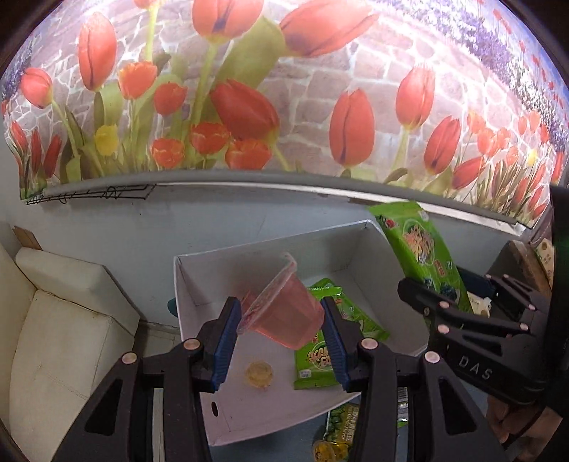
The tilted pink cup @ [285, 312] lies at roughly 9 centimetres from the camera.
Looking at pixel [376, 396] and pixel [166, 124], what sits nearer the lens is pixel [376, 396].
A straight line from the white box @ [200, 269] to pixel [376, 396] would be 25 centimetres long.
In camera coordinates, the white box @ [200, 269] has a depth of 26 centimetres.
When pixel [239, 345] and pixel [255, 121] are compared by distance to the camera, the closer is pixel [255, 121].
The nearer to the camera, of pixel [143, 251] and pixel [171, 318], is pixel [143, 251].
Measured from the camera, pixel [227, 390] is 24 centimetres away.
